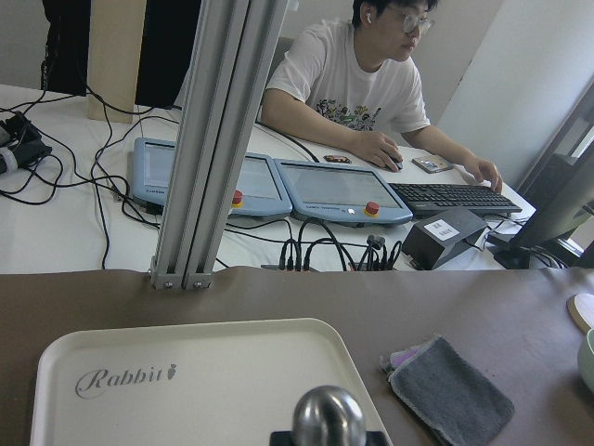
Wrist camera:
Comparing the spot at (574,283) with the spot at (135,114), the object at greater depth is the spot at (135,114).
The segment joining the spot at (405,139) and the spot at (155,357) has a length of 138.8 cm.
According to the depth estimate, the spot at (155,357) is 42.1 cm from the camera.
